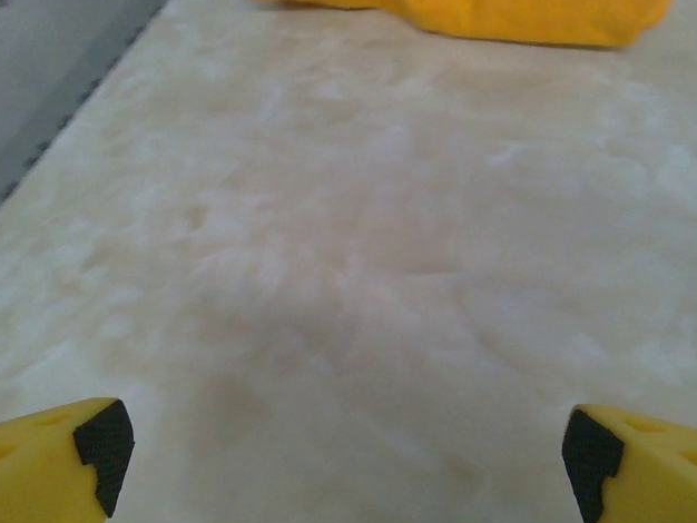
[request] Work out whether pixel column 29, row 497 or pixel column 602, row 135 is the more distant one.
[reply] Pixel column 602, row 135
[request] is pixel column 478, row 92 nearer to camera compared to pixel column 524, row 382
Write 1 for yes and 0 for no.
[reply] 0
[request] Work out whether pixel column 498, row 435 or the mustard-orange t-shirt @ column 517, row 15 is the more distant one.
[reply] The mustard-orange t-shirt @ column 517, row 15
[request] how far is the mustard-orange t-shirt @ column 517, row 15 from pixel column 29, row 497 in real life
Roughly is fine. Write numbers in words.
[reply] Twenty-three centimetres
